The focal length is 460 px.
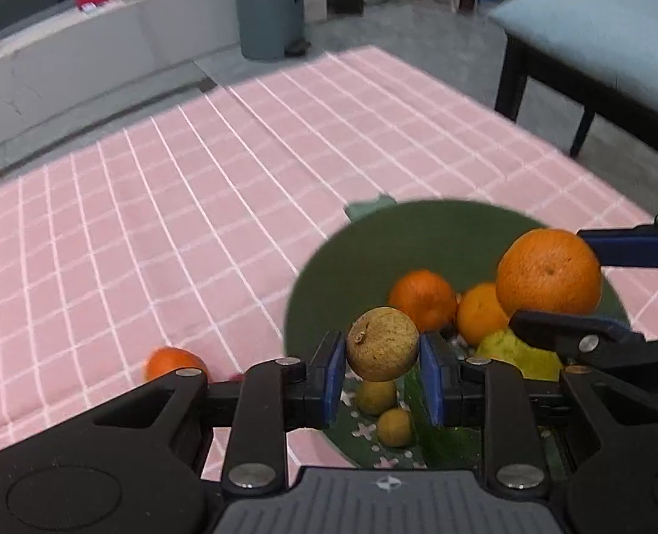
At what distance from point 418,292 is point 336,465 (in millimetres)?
123

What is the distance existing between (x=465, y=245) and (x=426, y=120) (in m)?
0.246

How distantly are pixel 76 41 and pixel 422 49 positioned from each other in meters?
1.273

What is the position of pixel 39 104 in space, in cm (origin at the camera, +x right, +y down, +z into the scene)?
(-105.0, -53.8, 130.7)

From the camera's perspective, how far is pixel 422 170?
0.435 m

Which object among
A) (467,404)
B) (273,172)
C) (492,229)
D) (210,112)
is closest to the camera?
(467,404)

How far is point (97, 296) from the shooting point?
35.4 cm

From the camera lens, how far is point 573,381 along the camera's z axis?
8.9 centimetres

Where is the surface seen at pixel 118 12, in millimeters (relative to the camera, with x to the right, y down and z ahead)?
(-753, -838, 1264)

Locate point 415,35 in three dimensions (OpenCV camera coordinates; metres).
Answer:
(0.330, -0.931, 1.641)

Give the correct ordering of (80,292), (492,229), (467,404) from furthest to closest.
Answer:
(80,292), (492,229), (467,404)

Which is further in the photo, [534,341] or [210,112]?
[210,112]

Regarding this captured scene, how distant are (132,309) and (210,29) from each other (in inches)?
59.08

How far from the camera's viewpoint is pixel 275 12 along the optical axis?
137.3 cm

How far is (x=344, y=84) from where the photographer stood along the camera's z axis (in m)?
0.558

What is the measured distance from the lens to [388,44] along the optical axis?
1579 mm

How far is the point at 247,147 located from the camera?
0.477 meters

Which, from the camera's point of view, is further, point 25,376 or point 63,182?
point 63,182

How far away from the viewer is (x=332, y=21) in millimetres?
1752

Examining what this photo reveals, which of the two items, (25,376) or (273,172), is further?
(273,172)

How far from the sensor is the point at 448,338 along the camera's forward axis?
0.994 ft

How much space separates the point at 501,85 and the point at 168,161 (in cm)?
55.5

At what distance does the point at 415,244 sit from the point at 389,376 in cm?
16.8
